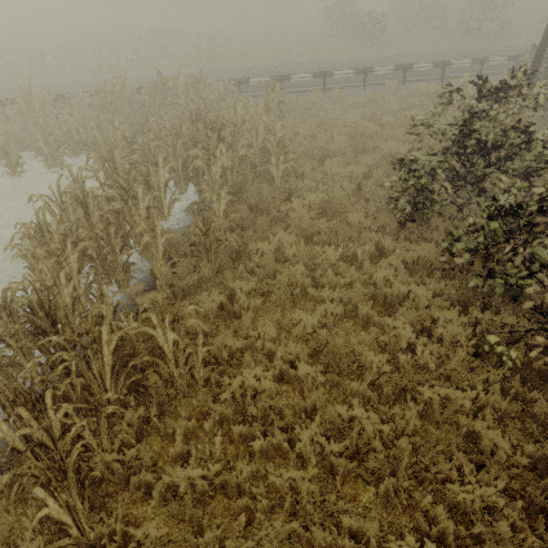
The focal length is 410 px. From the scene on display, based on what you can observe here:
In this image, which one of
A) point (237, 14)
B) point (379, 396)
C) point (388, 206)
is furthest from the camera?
point (237, 14)

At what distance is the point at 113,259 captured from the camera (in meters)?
7.21

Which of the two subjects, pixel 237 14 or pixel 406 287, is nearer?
pixel 406 287

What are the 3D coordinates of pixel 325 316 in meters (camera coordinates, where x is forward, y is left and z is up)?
(7.33, -0.85, -0.68)

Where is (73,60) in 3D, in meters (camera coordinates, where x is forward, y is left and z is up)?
(24.16, 12.86, 13.74)

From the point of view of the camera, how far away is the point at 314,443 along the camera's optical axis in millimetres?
5505

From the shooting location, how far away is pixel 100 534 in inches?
168

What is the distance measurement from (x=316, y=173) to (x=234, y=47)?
23.2m

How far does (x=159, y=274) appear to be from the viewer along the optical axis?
745 centimetres

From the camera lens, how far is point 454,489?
188 inches

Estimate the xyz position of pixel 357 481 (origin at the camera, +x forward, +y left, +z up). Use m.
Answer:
(5.17, -0.93, -2.37)

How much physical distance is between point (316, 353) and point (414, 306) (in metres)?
1.90

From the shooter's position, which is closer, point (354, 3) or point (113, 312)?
point (113, 312)

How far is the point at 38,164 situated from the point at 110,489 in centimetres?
1302

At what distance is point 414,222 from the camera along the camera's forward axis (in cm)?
927

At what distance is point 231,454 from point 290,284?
303 cm

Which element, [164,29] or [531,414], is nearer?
[531,414]

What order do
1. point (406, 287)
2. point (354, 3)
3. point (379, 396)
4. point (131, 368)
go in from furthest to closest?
point (354, 3)
point (406, 287)
point (379, 396)
point (131, 368)

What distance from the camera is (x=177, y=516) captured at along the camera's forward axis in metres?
4.75

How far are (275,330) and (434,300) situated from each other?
106 inches

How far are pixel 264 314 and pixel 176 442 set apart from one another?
273cm

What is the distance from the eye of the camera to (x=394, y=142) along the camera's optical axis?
40.8 ft
